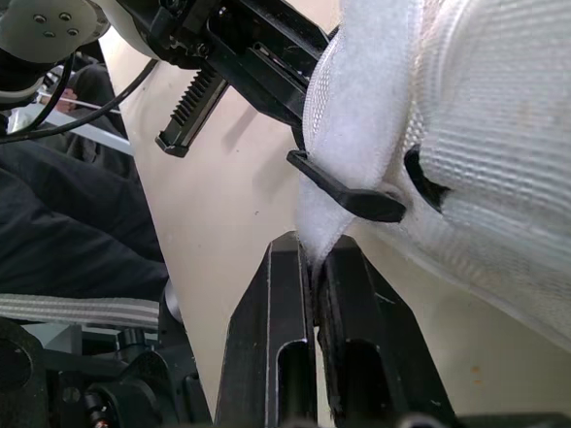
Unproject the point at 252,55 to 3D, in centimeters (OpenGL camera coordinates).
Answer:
(-1.1, 5.1, -12.1)

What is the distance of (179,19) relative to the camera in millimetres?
121

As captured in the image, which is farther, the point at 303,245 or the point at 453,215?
the point at 303,245

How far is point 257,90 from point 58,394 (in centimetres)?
20.9

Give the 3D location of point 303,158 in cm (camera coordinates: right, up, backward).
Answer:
(0.4, 1.3, -8.9)

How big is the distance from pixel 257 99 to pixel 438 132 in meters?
0.075

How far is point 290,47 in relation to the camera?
0.114 meters

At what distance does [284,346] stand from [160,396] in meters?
0.242

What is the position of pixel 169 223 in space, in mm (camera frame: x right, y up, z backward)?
(-70, -6, -229)

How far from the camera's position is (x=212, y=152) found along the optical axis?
0.220m

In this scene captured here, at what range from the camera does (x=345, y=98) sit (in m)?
0.076

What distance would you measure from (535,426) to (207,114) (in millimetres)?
158

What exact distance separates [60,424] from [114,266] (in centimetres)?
49.9

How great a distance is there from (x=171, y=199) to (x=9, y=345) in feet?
0.380

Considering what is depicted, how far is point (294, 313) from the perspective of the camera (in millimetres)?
68

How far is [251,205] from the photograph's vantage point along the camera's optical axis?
18.8 centimetres

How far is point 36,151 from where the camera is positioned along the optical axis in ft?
2.167

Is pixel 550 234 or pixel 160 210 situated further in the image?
pixel 160 210

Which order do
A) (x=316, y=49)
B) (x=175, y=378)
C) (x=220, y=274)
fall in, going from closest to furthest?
1. (x=316, y=49)
2. (x=220, y=274)
3. (x=175, y=378)

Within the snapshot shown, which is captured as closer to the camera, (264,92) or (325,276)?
(325,276)

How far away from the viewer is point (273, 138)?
19.1cm

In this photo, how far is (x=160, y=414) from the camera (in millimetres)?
252

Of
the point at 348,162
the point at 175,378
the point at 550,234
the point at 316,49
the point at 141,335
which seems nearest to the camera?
the point at 550,234
